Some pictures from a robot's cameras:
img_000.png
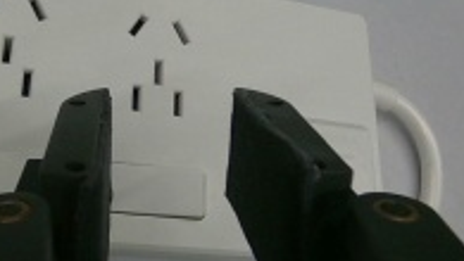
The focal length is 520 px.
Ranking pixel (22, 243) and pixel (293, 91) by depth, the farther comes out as pixel (293, 91).
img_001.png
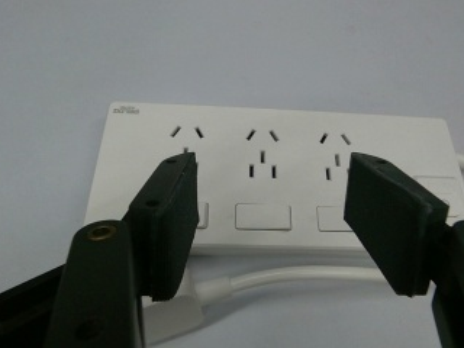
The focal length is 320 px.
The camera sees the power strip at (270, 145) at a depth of 184 millimetres.
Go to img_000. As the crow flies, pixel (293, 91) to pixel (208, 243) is 56 millimetres.
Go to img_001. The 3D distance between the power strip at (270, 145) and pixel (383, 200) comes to 103 millimetres.
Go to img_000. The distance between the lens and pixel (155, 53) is 153 millimetres.
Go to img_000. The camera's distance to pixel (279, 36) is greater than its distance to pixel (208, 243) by 28 millimetres.
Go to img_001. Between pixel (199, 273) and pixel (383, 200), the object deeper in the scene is pixel (199, 273).
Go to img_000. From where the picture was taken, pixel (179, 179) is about 146 millimetres away.
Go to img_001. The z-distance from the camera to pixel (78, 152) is 209 millimetres.
